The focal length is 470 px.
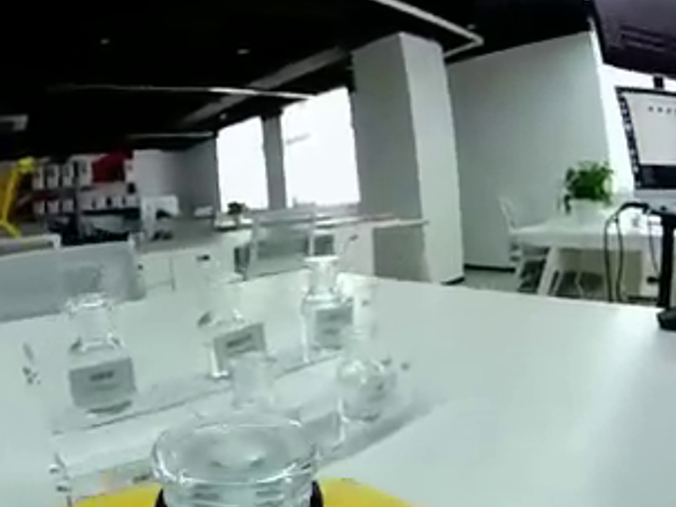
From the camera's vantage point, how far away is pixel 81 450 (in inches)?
10.76

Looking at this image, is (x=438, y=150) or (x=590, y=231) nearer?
(x=590, y=231)

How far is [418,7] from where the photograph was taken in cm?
383.7

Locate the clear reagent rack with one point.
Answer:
(146,447)

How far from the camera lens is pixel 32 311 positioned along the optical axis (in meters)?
0.97

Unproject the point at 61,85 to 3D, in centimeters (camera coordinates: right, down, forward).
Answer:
(-287.1, -183.3, 418.1)

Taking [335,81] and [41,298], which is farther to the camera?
[335,81]

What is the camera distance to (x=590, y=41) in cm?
407.0

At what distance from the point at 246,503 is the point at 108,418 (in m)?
0.27

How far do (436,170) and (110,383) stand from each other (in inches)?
173.14

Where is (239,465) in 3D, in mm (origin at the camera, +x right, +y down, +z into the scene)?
(-19, 45, 92)

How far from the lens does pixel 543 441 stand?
0.37m

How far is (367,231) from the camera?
133.70 inches

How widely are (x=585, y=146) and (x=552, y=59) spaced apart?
0.99 metres

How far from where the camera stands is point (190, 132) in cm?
578.8

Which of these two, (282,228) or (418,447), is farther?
(282,228)

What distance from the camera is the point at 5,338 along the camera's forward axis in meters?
0.76

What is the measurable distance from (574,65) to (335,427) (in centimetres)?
508.8
